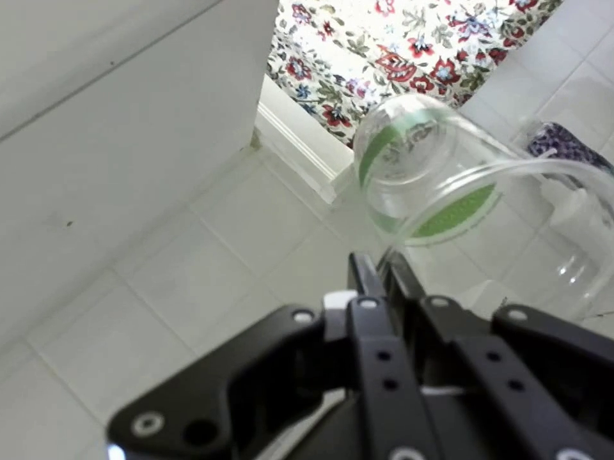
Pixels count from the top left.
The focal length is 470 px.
> How far does the spot at [396, 411] sit from the spot at [442, 79]?
Options: 34.6 centimetres | 67.1 centimetres | 130.2 centimetres | 17.8 centimetres
67.1 centimetres
> What's the camera depth reading for the spot at [249, 278]?
Options: 27.5 centimetres | 13.7 centimetres | 55.6 centimetres
55.6 centimetres
> Can you tell how far the spot at [149, 181] is from the camera?
Options: 44.7 centimetres | 20.9 centimetres
44.7 centimetres
